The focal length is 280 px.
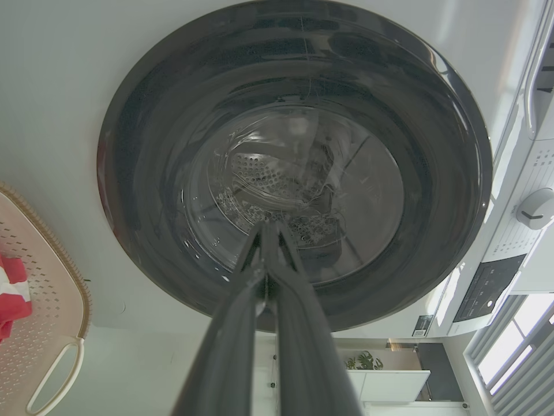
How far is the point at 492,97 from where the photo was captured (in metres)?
0.299

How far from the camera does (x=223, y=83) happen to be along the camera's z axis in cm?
29.2

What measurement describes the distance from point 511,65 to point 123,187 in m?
0.439

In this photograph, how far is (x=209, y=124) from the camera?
1.074 feet

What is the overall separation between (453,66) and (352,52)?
4.12 inches

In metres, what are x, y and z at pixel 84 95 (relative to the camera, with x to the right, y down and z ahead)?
(-0.212, -0.125, 0.301)

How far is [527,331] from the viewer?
2088 mm

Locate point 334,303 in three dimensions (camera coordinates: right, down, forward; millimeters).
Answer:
(97, 159, 466)

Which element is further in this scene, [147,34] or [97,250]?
[97,250]

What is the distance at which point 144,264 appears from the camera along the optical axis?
0.410 m

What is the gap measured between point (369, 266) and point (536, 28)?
12.65 inches

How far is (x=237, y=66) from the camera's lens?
279 mm

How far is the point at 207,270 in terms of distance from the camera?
1.478 feet

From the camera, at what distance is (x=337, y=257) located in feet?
1.485

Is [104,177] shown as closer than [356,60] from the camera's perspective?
No

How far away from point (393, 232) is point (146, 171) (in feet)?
1.089

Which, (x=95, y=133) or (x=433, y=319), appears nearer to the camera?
(x=95, y=133)

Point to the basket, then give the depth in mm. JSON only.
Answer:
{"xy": [49, 300], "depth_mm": 409}
